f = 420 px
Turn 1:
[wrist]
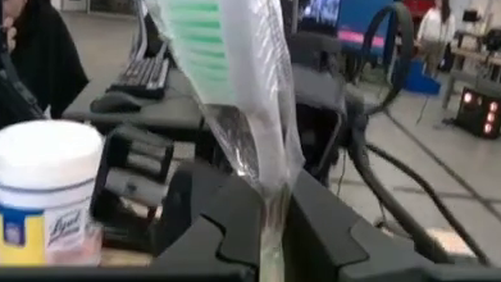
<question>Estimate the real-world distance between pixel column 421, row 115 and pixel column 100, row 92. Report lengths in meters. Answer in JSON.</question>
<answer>{"value_m": 5.03}</answer>
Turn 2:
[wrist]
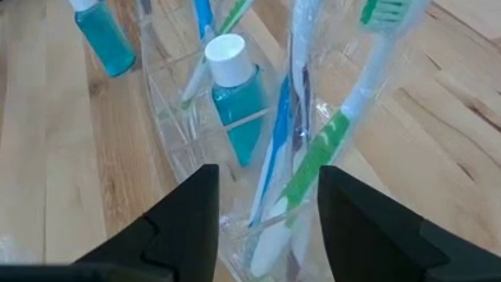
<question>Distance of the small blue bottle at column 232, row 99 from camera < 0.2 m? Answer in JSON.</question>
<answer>{"value": false}</answer>
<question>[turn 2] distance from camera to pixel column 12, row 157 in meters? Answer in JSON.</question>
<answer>{"value_m": 0.35}</answer>
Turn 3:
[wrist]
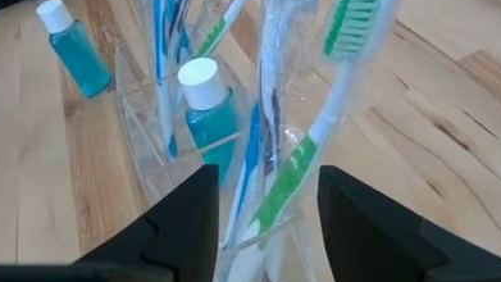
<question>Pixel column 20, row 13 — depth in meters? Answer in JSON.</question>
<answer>{"value_m": 0.53}</answer>
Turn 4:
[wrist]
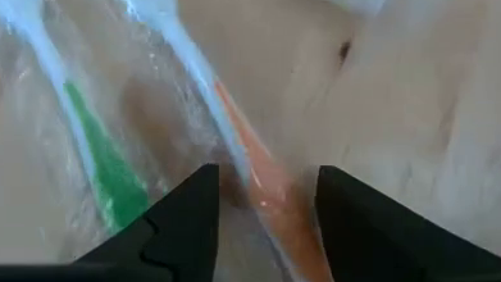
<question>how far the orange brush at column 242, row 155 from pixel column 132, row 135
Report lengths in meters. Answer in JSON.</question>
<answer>{"value_m": 0.03}</answer>
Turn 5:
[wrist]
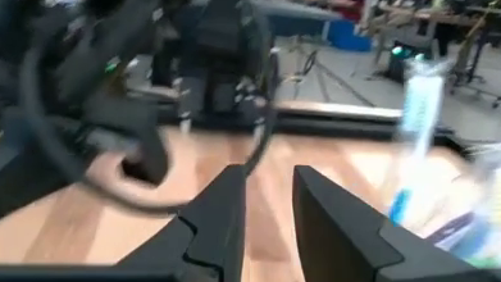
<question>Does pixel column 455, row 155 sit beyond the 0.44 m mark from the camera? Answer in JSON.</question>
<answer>{"value": true}</answer>
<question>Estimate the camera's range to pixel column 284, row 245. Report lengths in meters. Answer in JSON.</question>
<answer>{"value_m": 0.38}</answer>
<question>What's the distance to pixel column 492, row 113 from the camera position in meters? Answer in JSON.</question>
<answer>{"value_m": 4.30}</answer>
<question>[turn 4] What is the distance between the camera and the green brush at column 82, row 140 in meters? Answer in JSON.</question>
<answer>{"value_m": 0.11}</answer>
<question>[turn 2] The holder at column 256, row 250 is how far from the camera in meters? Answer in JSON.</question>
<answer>{"value_m": 0.22}</answer>
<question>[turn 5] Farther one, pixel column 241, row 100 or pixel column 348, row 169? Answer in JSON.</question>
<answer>{"value": "pixel column 241, row 100"}</answer>
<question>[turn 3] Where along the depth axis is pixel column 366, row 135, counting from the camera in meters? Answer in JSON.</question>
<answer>{"value_m": 0.30}</answer>
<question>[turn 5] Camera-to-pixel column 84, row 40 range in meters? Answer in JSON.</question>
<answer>{"value_m": 0.23}</answer>
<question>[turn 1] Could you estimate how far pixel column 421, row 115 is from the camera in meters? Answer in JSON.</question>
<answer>{"value_m": 5.35}</answer>
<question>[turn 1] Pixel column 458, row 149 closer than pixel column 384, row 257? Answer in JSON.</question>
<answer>{"value": false}</answer>
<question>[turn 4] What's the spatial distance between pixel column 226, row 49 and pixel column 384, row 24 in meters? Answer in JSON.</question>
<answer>{"value_m": 0.05}</answer>
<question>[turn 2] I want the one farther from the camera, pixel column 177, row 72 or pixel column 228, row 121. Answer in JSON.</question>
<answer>{"value": "pixel column 177, row 72"}</answer>
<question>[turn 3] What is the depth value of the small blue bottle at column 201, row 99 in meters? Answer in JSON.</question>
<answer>{"value_m": 0.23}</answer>
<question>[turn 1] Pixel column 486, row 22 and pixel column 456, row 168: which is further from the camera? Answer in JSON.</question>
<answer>{"value": "pixel column 486, row 22"}</answer>
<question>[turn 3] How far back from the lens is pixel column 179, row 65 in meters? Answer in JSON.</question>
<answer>{"value_m": 0.27}</answer>
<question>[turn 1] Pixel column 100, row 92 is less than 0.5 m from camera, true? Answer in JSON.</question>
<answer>{"value": false}</answer>
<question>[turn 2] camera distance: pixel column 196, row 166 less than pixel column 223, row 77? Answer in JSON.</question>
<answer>{"value": false}</answer>
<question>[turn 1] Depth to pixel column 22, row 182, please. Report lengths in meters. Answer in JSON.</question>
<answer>{"value_m": 0.37}</answer>
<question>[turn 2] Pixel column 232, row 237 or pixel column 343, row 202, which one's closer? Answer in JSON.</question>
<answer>{"value": "pixel column 343, row 202"}</answer>
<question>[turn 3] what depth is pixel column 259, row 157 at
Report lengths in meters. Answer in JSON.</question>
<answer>{"value_m": 0.19}</answer>
